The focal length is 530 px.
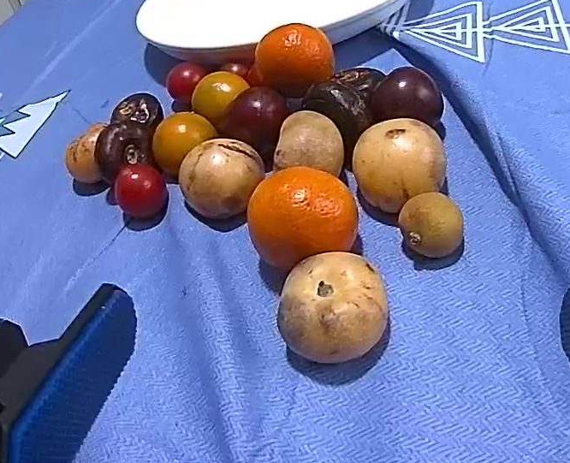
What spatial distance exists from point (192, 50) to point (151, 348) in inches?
8.32

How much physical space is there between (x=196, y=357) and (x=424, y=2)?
0.325 meters

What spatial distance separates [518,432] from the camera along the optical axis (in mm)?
162

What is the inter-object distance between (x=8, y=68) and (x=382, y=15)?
0.438 meters

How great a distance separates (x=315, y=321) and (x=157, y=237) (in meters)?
0.127

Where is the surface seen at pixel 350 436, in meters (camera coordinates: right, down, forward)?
(0.022, 0.075, 0.180)

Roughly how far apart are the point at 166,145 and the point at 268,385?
0.151 meters

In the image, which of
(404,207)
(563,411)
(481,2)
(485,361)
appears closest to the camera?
(563,411)

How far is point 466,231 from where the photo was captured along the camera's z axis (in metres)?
0.228

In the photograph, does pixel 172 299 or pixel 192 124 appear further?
pixel 192 124

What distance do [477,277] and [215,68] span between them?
23.8 centimetres

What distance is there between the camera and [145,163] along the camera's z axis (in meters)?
0.290

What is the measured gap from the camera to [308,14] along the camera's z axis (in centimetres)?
39.9

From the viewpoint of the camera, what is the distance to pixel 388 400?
18.5 centimetres

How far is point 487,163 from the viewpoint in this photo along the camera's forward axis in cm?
24.9

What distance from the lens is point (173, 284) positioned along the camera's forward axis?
0.817 ft

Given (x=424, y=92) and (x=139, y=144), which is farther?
(x=139, y=144)

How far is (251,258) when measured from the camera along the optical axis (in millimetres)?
254

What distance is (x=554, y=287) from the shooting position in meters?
0.190

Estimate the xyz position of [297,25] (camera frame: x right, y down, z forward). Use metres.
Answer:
(0.006, -0.115, 0.281)

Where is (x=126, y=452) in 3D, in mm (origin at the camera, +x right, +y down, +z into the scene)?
(-65, 90, 193)

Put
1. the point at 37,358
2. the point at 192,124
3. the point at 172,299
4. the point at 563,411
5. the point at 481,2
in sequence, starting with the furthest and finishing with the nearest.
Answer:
the point at 481,2, the point at 192,124, the point at 172,299, the point at 563,411, the point at 37,358

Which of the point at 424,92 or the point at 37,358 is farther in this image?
the point at 424,92
